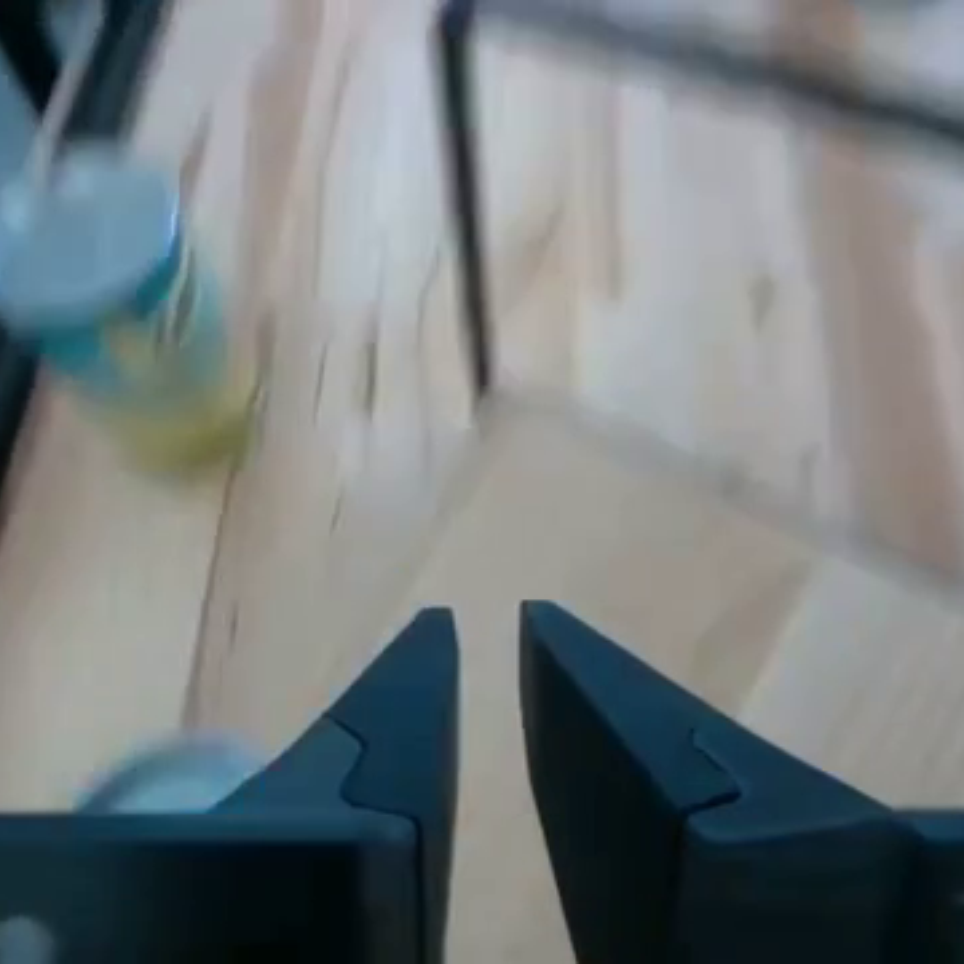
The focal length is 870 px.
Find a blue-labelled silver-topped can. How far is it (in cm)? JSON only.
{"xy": [92, 277], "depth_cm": 26.3}
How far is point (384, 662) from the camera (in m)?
0.087
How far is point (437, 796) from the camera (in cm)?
6.6
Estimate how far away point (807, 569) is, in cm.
24.5
